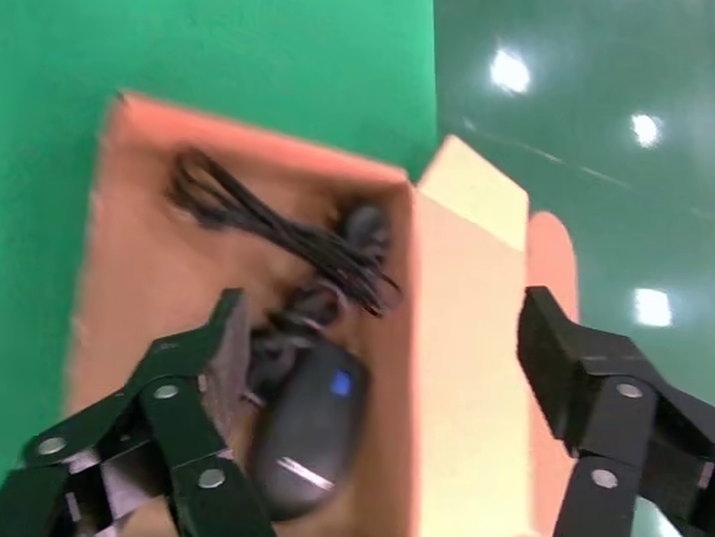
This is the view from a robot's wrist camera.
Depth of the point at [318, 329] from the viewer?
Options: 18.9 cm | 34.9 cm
34.9 cm

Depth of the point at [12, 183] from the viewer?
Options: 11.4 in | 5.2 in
11.4 in

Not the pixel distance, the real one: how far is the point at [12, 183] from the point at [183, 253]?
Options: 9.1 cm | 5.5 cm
9.1 cm

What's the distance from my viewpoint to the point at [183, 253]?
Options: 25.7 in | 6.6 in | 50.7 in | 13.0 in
13.0 in

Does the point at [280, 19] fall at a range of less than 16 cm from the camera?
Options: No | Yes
No

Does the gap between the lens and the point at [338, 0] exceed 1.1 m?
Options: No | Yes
No

